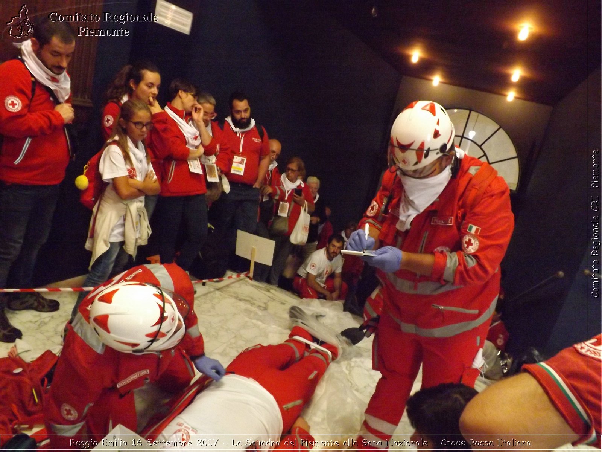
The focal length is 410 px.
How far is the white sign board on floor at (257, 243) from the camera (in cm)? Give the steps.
Edge pixels: (235, 242), (273, 254)
True size ≈ 29.7 cm
Apparent size = √((273 - 235)² + (254 - 242)²) = 40 px
Depth = focal length × true size / apparent size = 410 × 29.7 / 40 = 304.4 cm
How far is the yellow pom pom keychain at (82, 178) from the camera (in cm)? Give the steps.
Edge pixels: (85, 165), (86, 189)
True size ≈ 12.4 cm
Apparent size = √((86 - 85)² + (189 - 165)²) = 24 px
Depth = focal length × true size / apparent size = 410 × 12.4 / 24 = 211.8 cm
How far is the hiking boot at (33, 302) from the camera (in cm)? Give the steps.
Edge pixels: (6, 300), (59, 303)
True size ≈ 30.1 cm
Apparent size = √((59 - 6)² + (303 - 300)²) = 53 px
Depth = focal length × true size / apparent size = 410 × 30.1 / 53 = 232.8 cm
